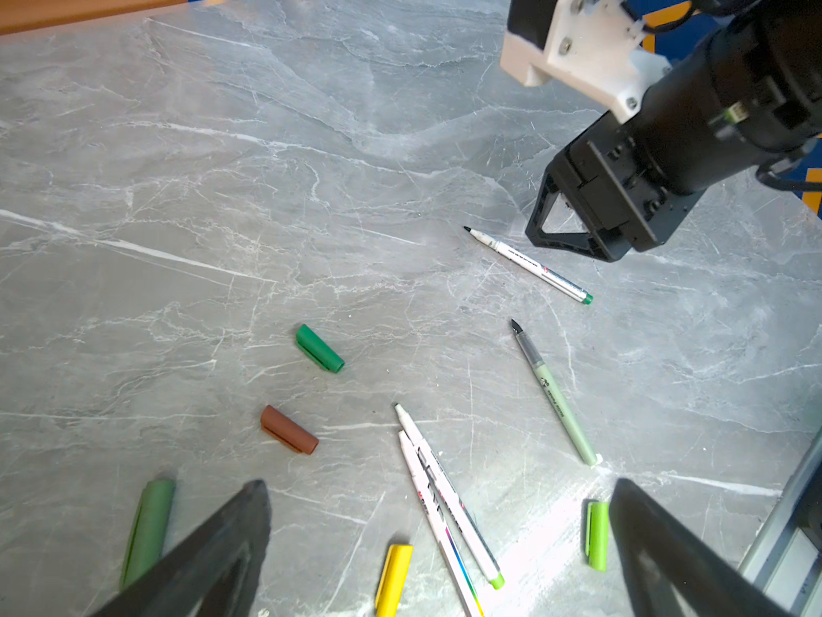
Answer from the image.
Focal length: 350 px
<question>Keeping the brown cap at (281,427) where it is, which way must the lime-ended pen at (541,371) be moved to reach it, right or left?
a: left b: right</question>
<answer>a</answer>
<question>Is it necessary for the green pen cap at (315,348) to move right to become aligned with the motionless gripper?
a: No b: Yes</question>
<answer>b</answer>
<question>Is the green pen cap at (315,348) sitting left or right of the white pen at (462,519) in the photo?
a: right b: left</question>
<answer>b</answer>
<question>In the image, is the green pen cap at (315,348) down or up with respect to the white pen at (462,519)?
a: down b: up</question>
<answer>b</answer>
